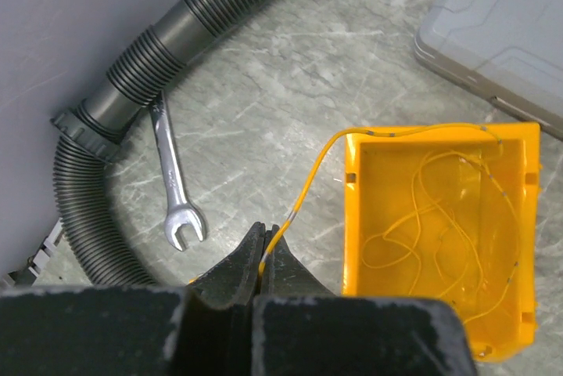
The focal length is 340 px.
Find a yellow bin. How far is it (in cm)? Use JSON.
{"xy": [442, 191], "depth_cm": 29.0}
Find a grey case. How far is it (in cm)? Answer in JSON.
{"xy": [523, 50], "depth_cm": 23.2}
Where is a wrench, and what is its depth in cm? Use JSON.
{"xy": [182, 215], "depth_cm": 34.5}
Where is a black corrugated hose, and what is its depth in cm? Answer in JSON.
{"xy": [93, 124], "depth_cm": 32.2}
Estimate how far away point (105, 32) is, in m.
0.317
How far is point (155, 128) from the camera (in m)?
0.350
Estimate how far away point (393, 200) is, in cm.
30.0
